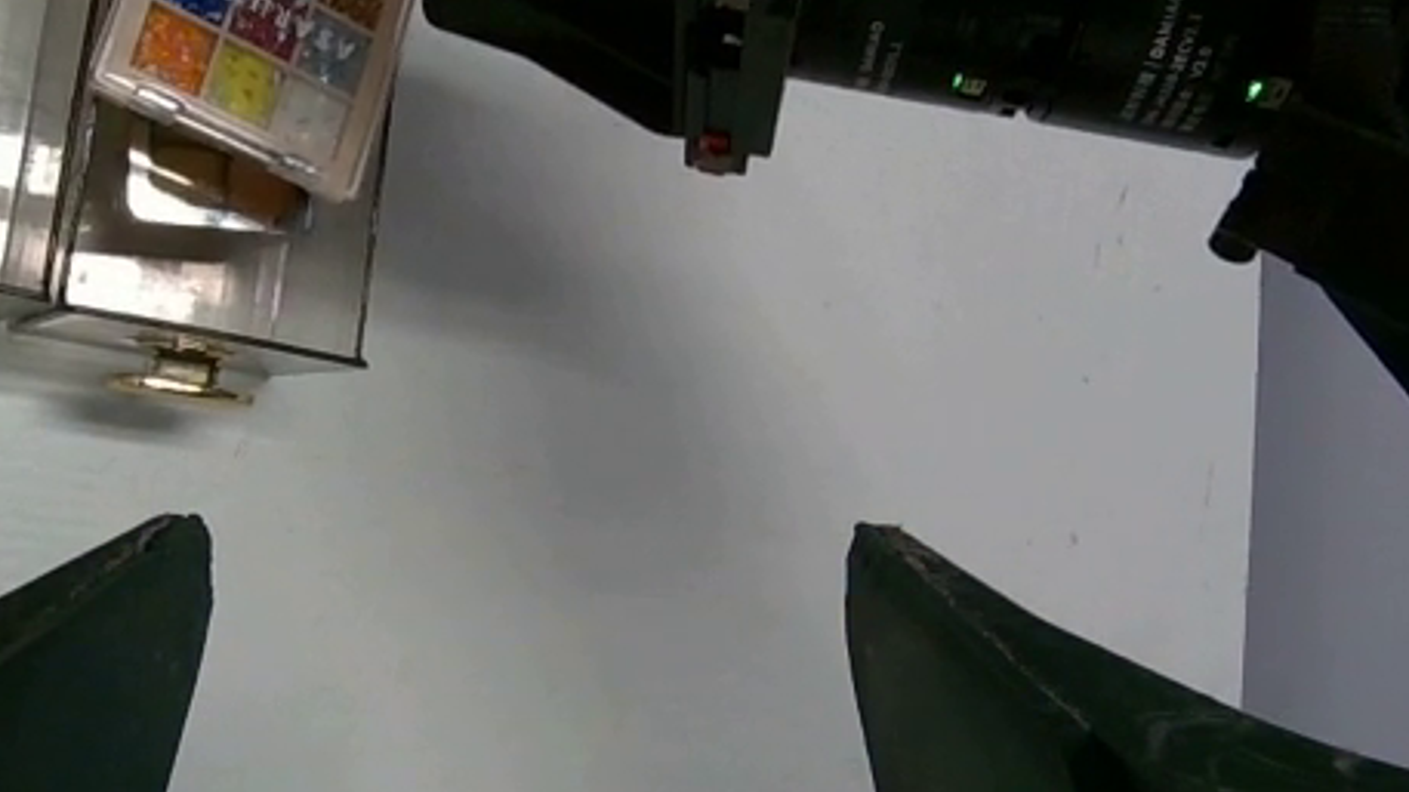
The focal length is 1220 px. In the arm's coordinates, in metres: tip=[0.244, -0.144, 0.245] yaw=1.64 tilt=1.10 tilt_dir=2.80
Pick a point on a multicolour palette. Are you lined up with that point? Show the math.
Multicolour palette: pixel (257, 20)
Going straight down, the gripper lands at: (27, 514)
Gap right in the image ≈ 0.033 m
Gap up in the image ≈ 0.126 m
Image right, in the arm's axes = (cos(yaw), sin(yaw)) = (cos(1.64), sin(1.64)) = (-0.069, 0.998)
Image up, in the arm's axes = (-sin(yaw), cos(yaw)) = (-0.998, -0.069)
Move = gap right * image right + gap up * image up = 0.033 * (-0.069, 0.998) + 0.126 * (-0.998, -0.069) = (-0.128, 0.024) m
New position = tip + move = (0.244, -0.144) + (-0.128, 0.024) = (0.116, -0.120) m
Length of the move = sqrt((-0.128)^2 + 0.024^2) = 0.130 m
Lined up (within 0.02 m)? 0.130 >= 0.02, so no
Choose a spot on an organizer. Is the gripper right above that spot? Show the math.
Organizer: pixel (195, 297)
Going straight down, the gripper lands at: (27, 514)
Gap right in the image ≈ 0.037 m
Gap up in the image ≈ 0.062 m
Image right, in the arm's axes = (cos(yaw), sin(yaw)) = (cos(1.64), sin(1.64)) = (-0.069, 0.998)
Image up, in the arm's axes = (-sin(yaw), cos(yaw)) = (-0.998, -0.069)
Move = gap right * image right + gap up * image up = 0.037 * (-0.069, 0.998) + 0.062 * (-0.998, -0.069) = (-0.064, 0.033) m
New position = tip + move = (0.244, -0.144) + (-0.064, 0.033) = (0.180, -0.111) m
Length of the move = sqrt((-0.064)^2 + 0.033^2) = 0.072 m
Lined up (within 0.02 m)? 0.072 >= 0.02, so no
